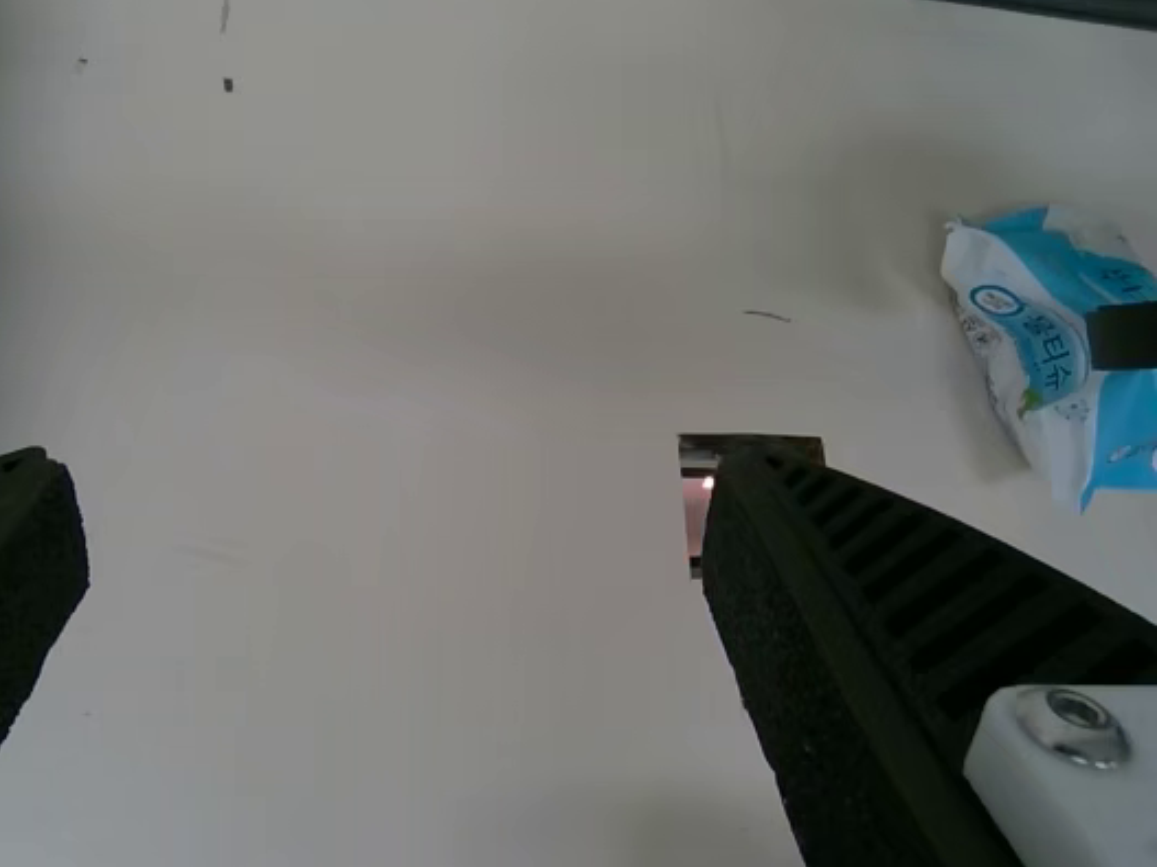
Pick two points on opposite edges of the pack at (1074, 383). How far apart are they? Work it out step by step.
Physical size ≈ 13.5 cm
Edge pixels: (1031, 206), (1100, 490)
Apparent size = √((1100 - 1031)² + (490 - 206)²) = 292 px
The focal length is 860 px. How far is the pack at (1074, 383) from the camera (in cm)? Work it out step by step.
Distance = focal length × physical size / apparent size = 860 × 13.5 / 292 = 39.8 cm
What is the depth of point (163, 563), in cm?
30.7
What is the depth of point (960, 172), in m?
0.437
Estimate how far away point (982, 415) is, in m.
0.401
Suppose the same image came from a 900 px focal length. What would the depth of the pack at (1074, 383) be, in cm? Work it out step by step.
Distance = focal length × physical size / apparent size = 900 × 13.5 / 292 = 41.6 cm
